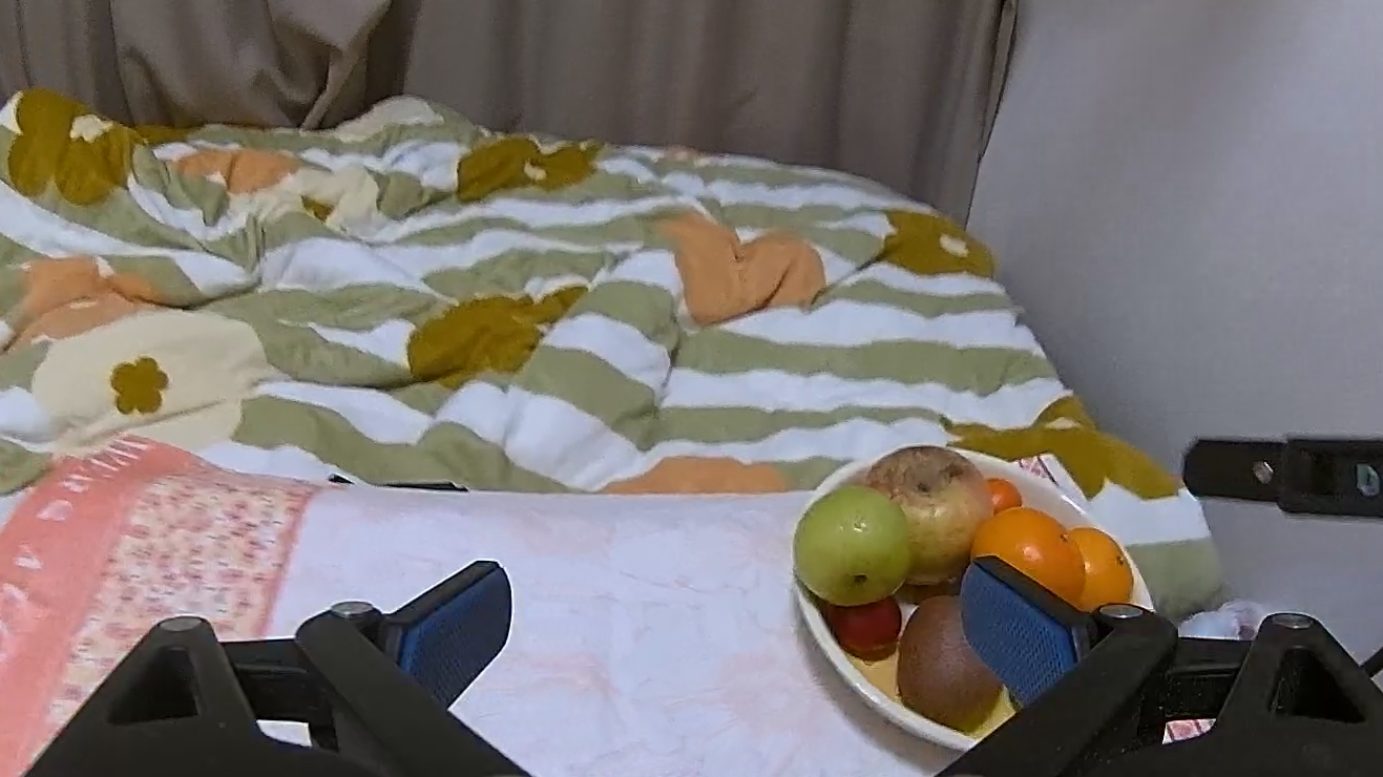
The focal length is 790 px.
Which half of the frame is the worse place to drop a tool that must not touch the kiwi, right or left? right
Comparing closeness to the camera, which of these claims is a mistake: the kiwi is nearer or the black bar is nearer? the kiwi is nearer
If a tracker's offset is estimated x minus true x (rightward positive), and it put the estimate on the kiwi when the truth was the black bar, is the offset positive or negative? negative
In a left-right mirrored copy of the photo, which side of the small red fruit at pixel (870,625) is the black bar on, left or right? left
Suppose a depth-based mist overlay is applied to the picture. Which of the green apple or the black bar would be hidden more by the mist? the green apple
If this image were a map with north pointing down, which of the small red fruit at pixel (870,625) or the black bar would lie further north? the small red fruit
